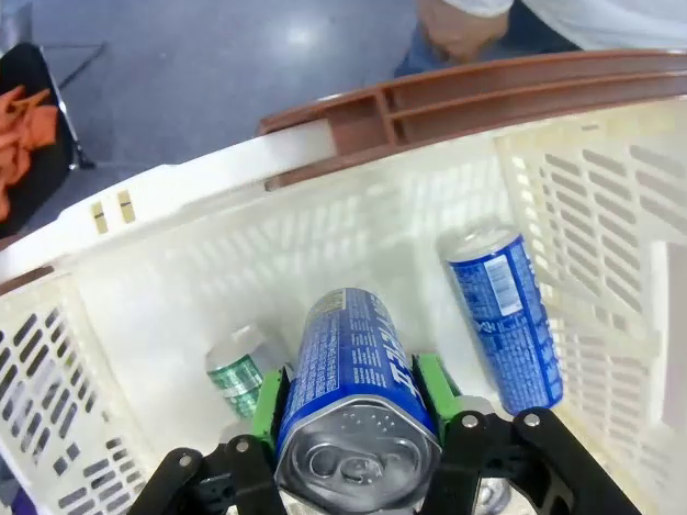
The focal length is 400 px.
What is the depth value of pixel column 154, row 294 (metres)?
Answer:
Depth: 0.26 m.
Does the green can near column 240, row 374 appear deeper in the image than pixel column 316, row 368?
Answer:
Yep
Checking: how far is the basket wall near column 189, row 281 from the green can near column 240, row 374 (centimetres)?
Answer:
Approximately 8 cm.
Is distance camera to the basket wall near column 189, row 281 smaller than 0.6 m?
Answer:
Yep
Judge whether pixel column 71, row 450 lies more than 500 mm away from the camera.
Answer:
Nope
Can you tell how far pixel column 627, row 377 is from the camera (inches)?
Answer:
Depth: 7 in.
